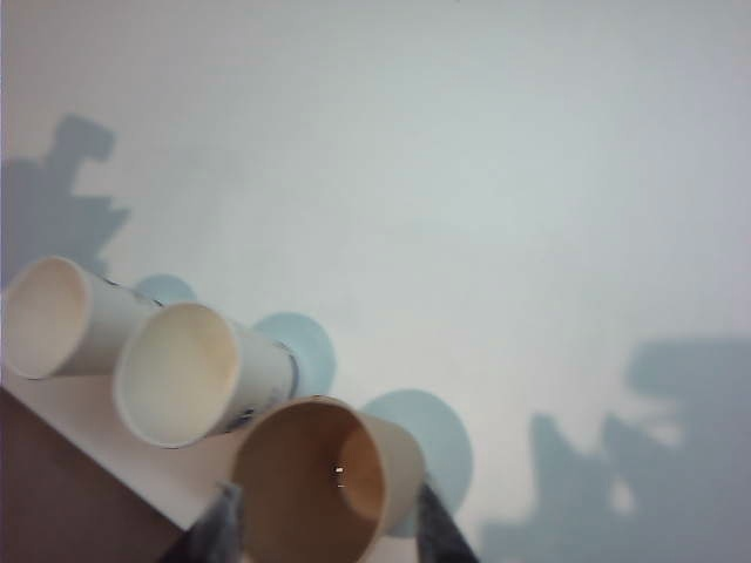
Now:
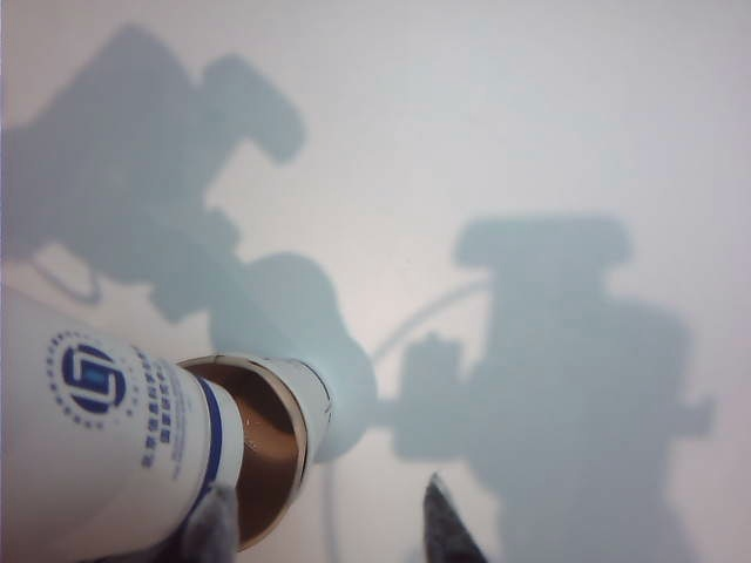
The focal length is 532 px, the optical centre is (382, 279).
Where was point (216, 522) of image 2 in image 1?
on the gripper
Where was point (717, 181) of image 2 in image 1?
[628, 137]
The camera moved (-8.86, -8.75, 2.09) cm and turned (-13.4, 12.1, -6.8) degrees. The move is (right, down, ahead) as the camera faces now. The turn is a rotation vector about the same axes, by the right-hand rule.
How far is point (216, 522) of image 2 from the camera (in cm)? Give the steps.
In image 1: it moves with the camera, so can't triangulate
Depth ≈ 8.2 cm
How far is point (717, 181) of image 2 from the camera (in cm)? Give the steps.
In image 1: (628, 137)
Lens distortion: small
Without the rotation = (628, 137) rotated by (13.4, -12.1, 6.8) degrees = (539, 35)
Shift in x = 539 - 717 = -178 px
Pixels from centre = 539 - 382 = 157 px
Depth = (focal length * move right - pixels from centre * move ahead) / shift = (532 * (-8.86) - 157 * 2.09) / (-178) = (-4713.52 - 328.13) / (-178) = -5041.65 / (-178) = 28.3 cm
